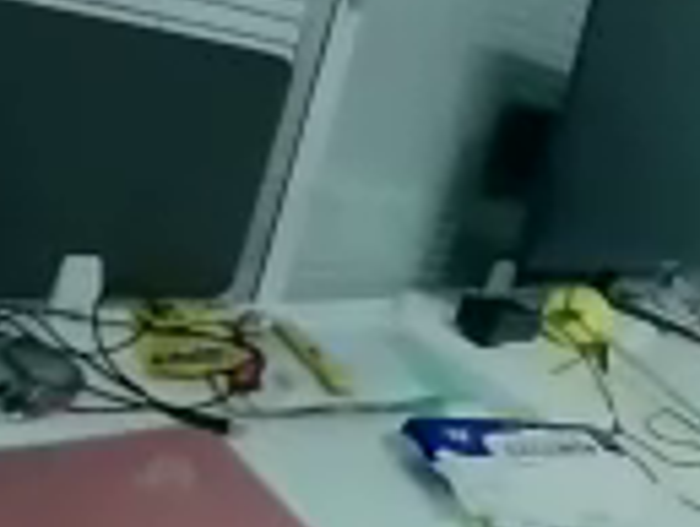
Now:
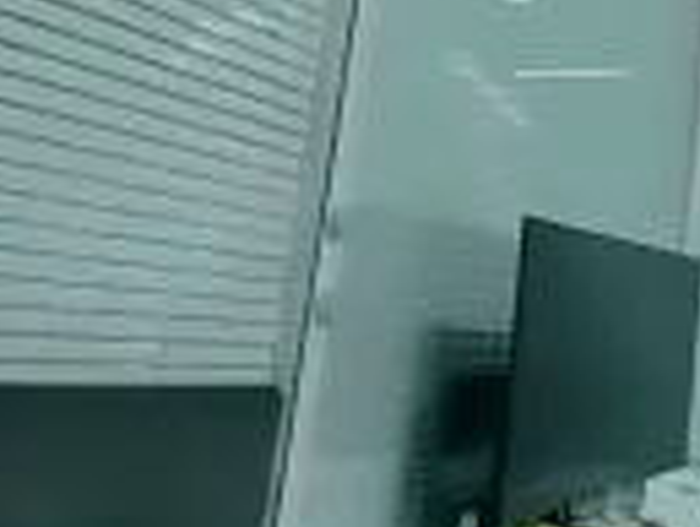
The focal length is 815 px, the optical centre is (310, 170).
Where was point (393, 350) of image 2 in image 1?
[439, 63]
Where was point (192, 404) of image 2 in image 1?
[185, 54]
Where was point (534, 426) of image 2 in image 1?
[590, 178]
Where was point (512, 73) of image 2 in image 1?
out of view
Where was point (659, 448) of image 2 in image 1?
out of view
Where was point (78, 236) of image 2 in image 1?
out of view
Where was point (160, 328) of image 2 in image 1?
out of view
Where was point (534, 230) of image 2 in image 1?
out of view
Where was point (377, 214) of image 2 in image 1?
out of view
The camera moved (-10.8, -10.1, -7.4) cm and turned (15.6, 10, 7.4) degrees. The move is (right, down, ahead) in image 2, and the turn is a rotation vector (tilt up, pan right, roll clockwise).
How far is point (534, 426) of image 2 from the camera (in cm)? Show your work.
Match in image 1: (590, 178)
Lens distortion: too large to triangulate
Depth by eye ~ 92.0 cm
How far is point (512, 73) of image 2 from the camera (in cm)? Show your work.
Match in image 1: out of view, so can't triangulate
Depth by eye ~ 115.2 cm
